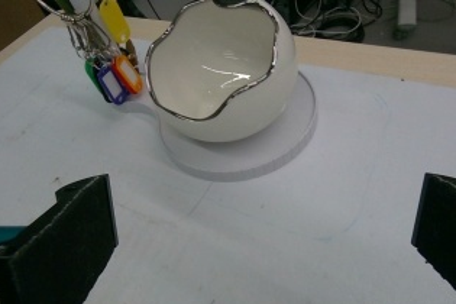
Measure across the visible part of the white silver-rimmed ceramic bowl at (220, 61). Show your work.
True size ≈ 13.3 cm
Opposite edges: (146, 70), (297, 70)
Size in pixels = 297 - 146 = 151 px
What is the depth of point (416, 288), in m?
0.214
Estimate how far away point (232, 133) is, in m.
0.265
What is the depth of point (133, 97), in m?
0.371
